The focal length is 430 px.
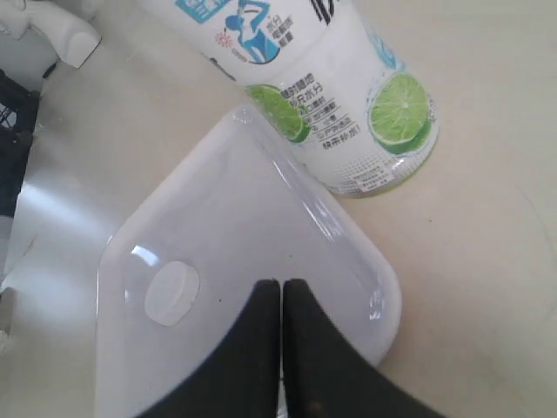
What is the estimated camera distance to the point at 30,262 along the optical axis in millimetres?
520

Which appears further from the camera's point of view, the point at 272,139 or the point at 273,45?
the point at 272,139

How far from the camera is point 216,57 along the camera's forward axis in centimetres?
16.0

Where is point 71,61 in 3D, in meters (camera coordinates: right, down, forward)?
(-0.455, -0.289, 0.959)

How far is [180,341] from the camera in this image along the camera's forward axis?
0.864 feet

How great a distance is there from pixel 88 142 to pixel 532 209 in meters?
0.587

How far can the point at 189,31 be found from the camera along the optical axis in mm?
150

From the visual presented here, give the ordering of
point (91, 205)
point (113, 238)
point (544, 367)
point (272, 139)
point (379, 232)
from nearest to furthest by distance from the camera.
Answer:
1. point (544, 367)
2. point (379, 232)
3. point (272, 139)
4. point (113, 238)
5. point (91, 205)

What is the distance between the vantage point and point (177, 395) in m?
0.064

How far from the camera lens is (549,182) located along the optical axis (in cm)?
16.7

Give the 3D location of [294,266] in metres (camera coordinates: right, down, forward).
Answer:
(0.009, 0.040, 0.233)

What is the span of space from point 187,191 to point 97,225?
5.73 inches

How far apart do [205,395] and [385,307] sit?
137 mm

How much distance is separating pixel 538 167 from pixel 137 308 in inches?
10.50

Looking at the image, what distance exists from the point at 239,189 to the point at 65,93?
0.767 m

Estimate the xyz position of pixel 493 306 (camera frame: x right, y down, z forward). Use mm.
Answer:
(79, 42, 158)

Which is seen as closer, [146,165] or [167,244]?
[167,244]

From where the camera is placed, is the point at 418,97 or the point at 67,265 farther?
the point at 67,265

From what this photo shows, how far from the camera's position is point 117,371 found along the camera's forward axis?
11.36 inches

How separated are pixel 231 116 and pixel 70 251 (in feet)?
0.783

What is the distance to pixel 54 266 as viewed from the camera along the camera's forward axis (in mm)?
464

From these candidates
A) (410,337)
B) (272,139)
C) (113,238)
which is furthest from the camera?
(113,238)

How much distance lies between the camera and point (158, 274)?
0.992 feet
